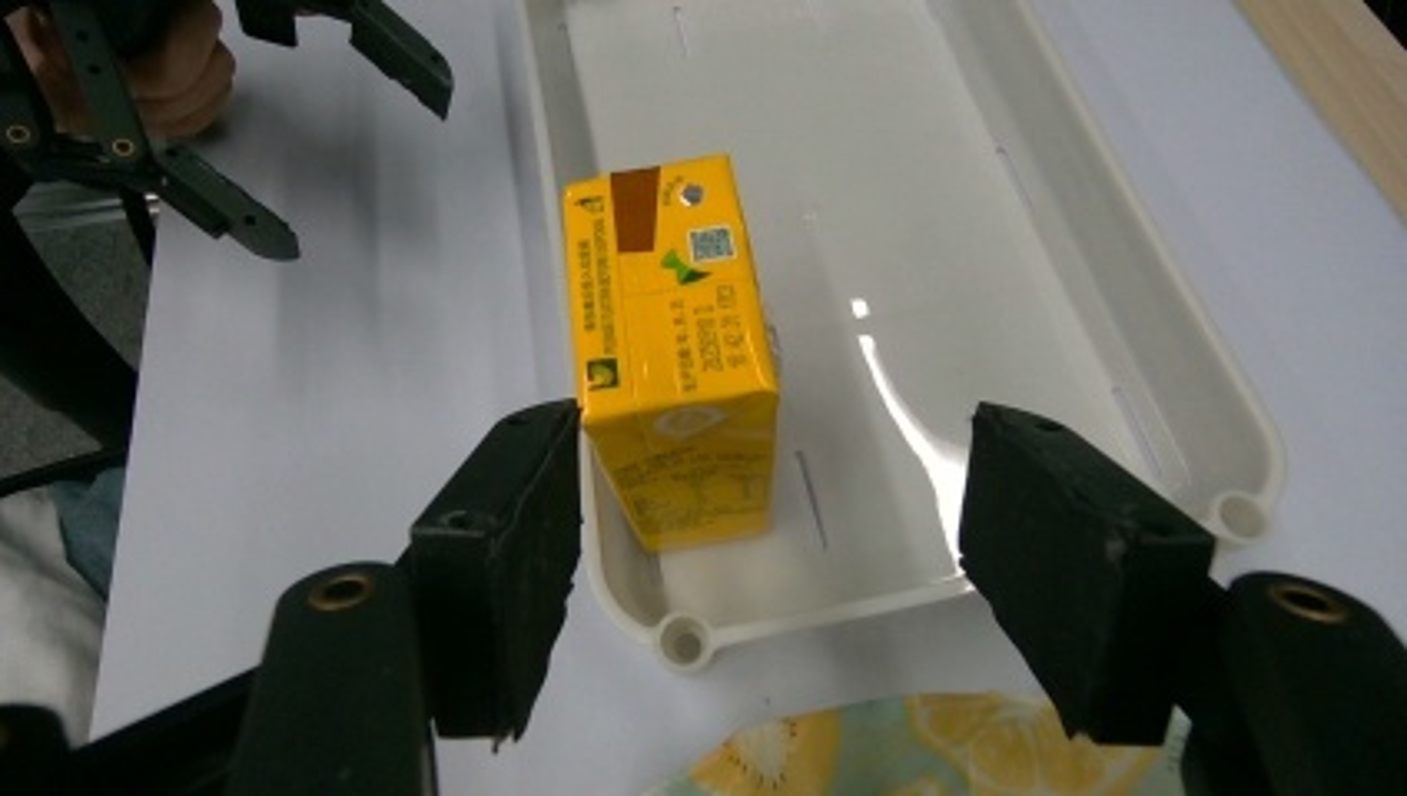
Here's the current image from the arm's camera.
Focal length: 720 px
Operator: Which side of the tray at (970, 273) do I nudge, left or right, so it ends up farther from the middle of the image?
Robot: Left.
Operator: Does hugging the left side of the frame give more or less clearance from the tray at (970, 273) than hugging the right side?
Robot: More.
